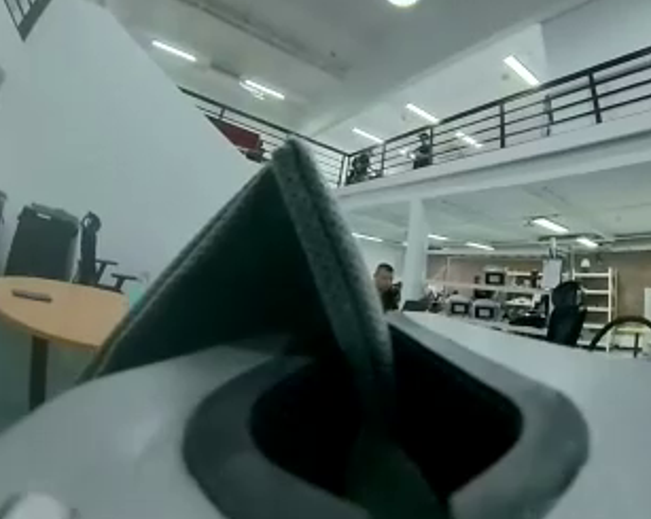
the spot at (437, 204) or the spot at (526, 104) nearer to camera Answer: the spot at (526, 104)
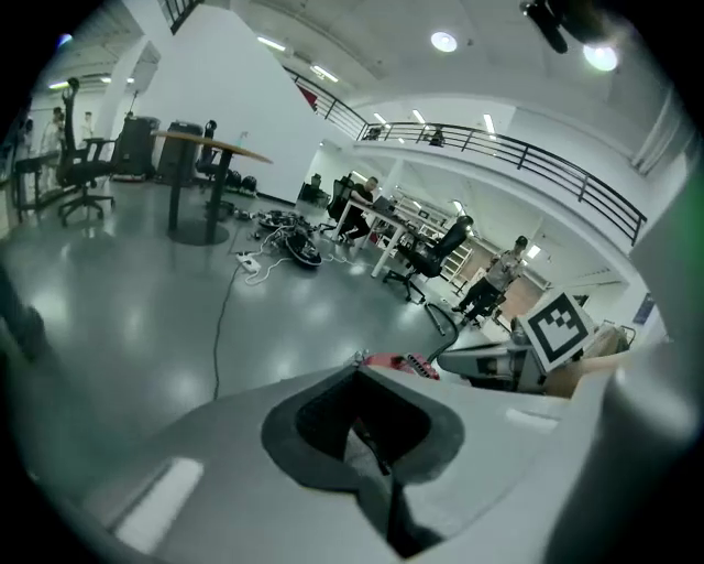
the spot at (256, 191) or the spot at (296, 196) nearer to camera Answer: the spot at (256, 191)
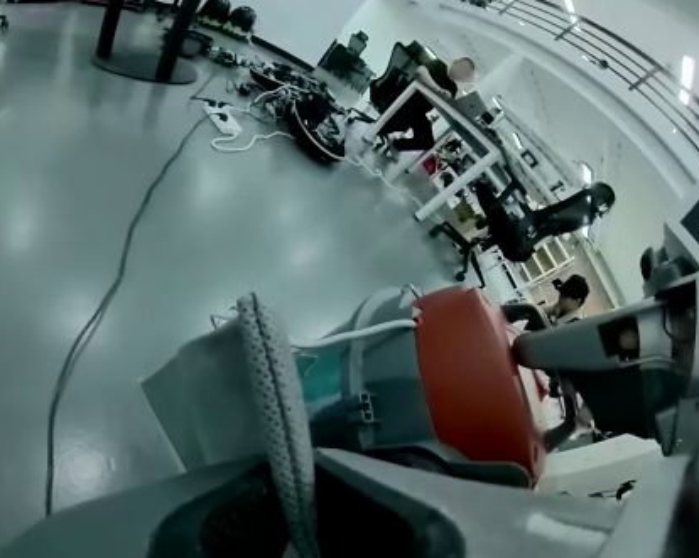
the spot at (311, 209) or the spot at (115, 211) nearer to camera Answer: the spot at (115, 211)
